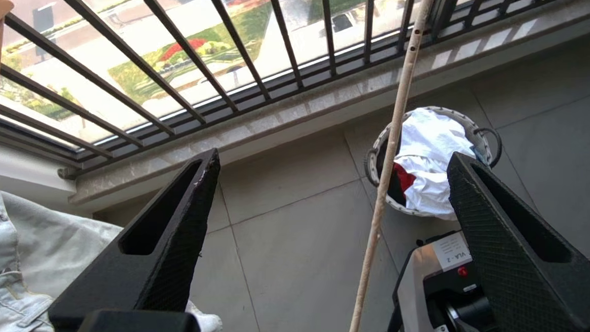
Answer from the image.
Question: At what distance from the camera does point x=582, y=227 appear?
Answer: roughly 1.24 meters

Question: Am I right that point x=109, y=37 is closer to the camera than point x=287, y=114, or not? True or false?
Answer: true

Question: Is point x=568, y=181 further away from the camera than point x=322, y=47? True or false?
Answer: true

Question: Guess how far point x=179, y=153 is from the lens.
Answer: roughly 1.28 meters

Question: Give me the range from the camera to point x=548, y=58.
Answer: roughly 1.39 meters

